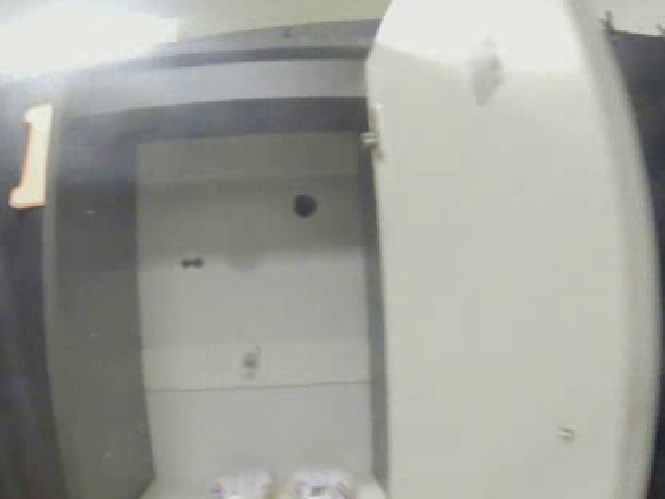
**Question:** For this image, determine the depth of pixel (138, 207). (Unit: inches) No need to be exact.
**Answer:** Its depth is about 31 inches.

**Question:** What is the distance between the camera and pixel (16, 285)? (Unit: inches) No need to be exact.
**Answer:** 41 inches from the camera.

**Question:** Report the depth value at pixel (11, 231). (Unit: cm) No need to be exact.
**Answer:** Somewhere near 106 centimetres.

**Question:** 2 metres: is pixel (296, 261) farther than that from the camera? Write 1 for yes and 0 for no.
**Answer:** 0

